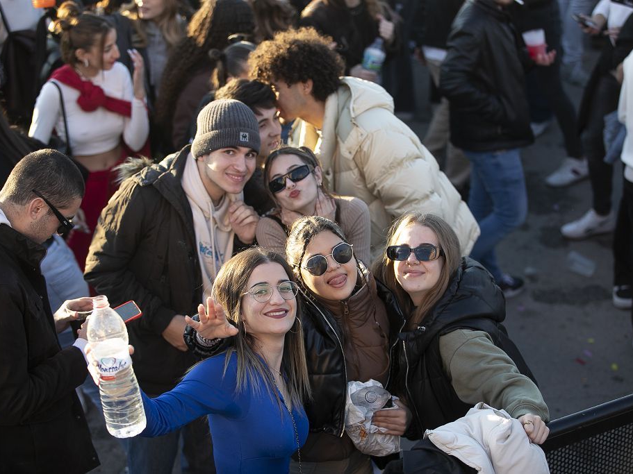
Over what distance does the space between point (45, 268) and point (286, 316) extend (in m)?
1.81

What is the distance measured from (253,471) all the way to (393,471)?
0.60 metres

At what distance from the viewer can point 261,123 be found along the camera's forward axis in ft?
12.3

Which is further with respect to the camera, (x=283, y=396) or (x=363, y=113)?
(x=363, y=113)

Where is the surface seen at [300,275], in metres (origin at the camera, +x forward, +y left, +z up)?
(2.93, 0.06, -0.15)

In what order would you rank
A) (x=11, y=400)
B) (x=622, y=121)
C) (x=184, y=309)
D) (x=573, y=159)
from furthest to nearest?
1. (x=573, y=159)
2. (x=622, y=121)
3. (x=184, y=309)
4. (x=11, y=400)

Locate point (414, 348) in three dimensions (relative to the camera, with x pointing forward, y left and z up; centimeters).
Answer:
(280, -37, -42)

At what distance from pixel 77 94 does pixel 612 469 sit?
3.69 meters

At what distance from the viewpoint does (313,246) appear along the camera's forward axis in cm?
289

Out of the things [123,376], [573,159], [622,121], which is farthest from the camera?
[573,159]

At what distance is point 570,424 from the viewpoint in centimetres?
229

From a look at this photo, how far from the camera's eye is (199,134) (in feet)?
10.8

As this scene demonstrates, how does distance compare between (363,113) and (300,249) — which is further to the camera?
(363,113)

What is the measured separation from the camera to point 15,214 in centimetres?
266

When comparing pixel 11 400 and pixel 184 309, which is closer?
pixel 11 400

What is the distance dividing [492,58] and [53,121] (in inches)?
115

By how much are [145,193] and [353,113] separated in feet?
3.83

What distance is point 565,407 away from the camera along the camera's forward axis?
464cm

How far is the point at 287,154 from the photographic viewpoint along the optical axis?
3.33 m

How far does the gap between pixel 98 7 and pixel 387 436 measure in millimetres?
4755

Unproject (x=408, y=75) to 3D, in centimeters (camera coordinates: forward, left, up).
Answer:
(831, -104, 181)

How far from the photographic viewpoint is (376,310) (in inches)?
118

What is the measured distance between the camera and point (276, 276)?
2.67 meters
